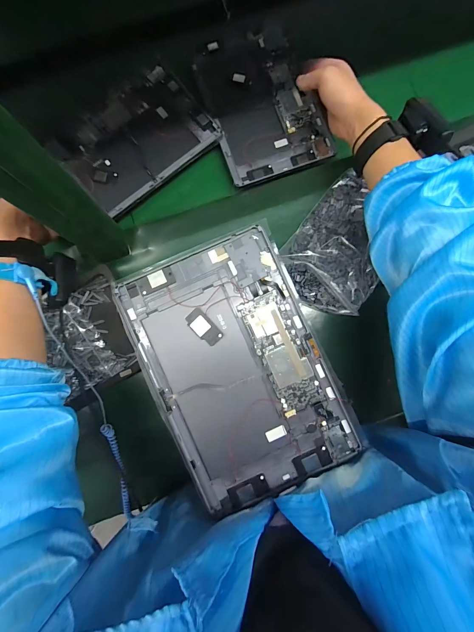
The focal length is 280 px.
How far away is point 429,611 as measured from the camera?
137 millimetres

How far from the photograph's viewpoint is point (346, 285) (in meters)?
0.419

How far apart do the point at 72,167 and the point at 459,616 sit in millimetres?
578

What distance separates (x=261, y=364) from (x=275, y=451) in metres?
0.090

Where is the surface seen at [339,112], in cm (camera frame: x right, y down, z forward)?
(13.3, -26.3, 36.5)

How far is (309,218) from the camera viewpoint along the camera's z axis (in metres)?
0.427

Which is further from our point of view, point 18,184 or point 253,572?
point 18,184

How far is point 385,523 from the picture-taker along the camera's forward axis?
17.3 cm

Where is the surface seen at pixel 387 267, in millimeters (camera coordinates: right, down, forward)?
(178, -57, 333)

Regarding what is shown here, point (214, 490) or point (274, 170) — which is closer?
point (214, 490)

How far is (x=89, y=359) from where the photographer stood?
15.43 inches

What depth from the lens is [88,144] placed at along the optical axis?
1.400 ft

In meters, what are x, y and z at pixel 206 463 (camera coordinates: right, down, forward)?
(-0.031, 0.149, 0.285)

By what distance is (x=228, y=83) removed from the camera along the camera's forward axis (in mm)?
452

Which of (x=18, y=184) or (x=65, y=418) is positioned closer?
(x=18, y=184)

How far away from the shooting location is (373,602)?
0.149 meters

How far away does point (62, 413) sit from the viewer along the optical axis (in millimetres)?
261

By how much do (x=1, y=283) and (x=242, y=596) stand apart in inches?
13.58

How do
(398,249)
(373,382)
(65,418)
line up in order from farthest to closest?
1. (373,382)
2. (398,249)
3. (65,418)

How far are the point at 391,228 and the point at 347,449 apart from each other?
0.777 feet

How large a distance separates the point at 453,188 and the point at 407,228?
0.177ft

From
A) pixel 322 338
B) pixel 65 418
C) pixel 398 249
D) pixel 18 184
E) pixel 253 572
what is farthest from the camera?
pixel 322 338

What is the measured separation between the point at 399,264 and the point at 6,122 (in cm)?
37.2
